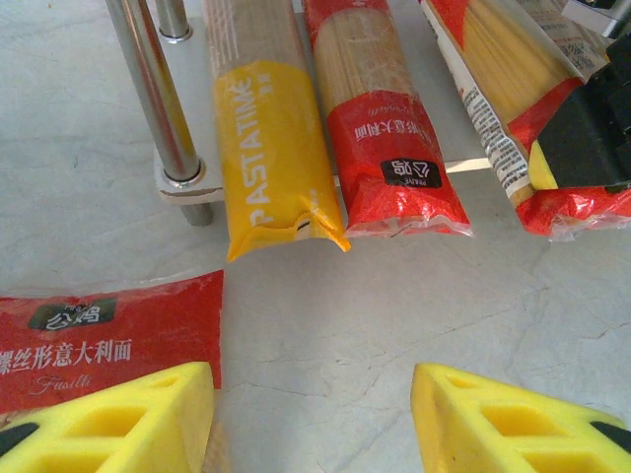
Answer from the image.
Which way should I push the yellow pack @ (266,148) to get it closer to the red pack @ (390,128): right or left, from the camera's view? right
Sweeping the yellow pack @ (266,148) away from the red pack @ (390,128) means moving it which way in the image, left or right? left
Which side should I shove the red bag @ (108,335) from, left or right, so it slides out of the frame across the more distant side edge? left
